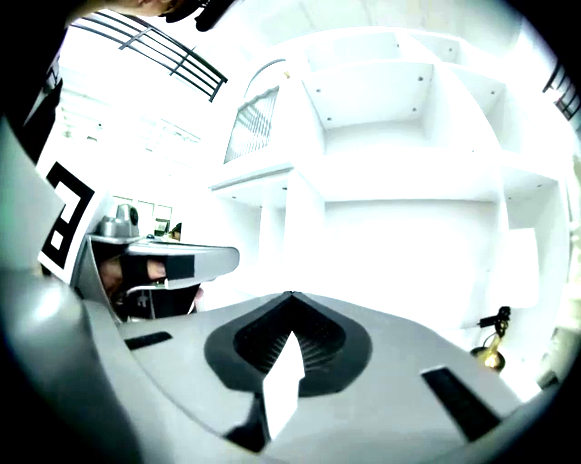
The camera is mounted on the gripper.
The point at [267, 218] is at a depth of 57.6cm.
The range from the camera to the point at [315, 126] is 36.8cm.
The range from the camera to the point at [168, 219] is 500.3cm.
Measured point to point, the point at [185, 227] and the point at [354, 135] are 143.2cm apart.
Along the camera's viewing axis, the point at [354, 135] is 42.7cm out.
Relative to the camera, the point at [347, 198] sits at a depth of 39.2cm.
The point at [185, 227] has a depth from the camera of 108.9cm.
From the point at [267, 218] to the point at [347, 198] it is 33.2cm.
